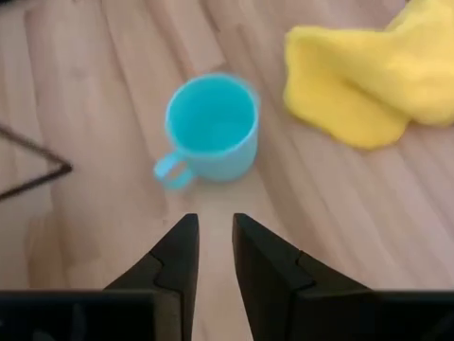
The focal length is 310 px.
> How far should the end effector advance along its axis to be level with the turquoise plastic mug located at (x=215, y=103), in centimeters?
It's 23.3 centimeters.
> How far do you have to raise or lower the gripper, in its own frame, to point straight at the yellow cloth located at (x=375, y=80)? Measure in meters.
Shift 0.035 meters up.
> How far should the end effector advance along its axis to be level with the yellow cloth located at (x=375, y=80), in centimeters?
It's 23.2 centimeters.
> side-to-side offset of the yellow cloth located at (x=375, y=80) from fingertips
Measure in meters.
It's 0.179 meters to the right.
